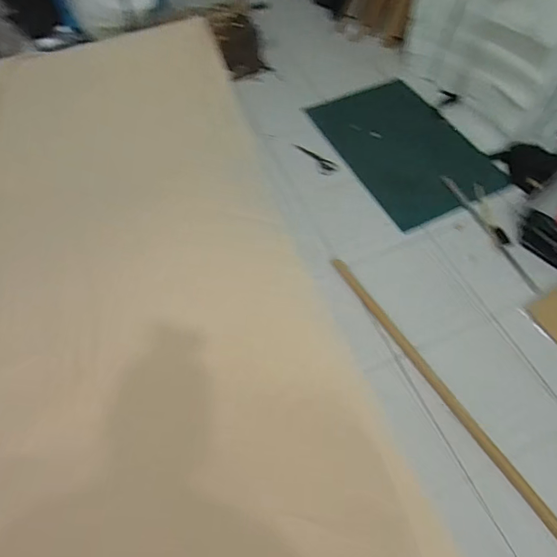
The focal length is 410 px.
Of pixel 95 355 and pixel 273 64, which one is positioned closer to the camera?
pixel 95 355

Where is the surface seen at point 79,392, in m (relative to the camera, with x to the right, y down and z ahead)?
(-0.648, 0.371, 1.327)

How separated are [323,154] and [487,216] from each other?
74.4 centimetres

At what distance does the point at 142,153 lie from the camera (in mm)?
1768

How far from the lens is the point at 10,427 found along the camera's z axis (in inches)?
48.54

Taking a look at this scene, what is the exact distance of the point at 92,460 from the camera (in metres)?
1.242

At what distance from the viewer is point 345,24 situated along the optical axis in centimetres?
233.5

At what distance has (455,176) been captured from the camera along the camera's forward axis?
175.6 cm

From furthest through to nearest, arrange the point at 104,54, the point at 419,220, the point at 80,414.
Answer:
the point at 104,54 > the point at 419,220 > the point at 80,414

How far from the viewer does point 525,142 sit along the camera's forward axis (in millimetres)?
1786

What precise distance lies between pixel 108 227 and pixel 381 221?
1.097 meters

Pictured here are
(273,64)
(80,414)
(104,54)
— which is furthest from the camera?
(273,64)

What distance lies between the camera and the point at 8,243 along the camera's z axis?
144.0cm

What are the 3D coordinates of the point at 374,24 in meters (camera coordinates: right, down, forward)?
(0.542, -1.432, 2.288)

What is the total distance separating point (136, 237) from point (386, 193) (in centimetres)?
105.0

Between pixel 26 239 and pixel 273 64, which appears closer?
pixel 26 239

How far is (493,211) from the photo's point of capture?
1.678 metres

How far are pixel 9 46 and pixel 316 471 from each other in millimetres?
2603

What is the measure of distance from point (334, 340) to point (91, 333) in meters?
0.848

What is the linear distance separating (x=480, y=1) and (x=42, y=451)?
2.308m

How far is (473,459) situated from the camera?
1.236 metres

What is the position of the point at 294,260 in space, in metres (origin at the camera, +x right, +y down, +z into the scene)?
(0.059, -0.067, 1.536)

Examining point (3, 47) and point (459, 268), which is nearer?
point (459, 268)
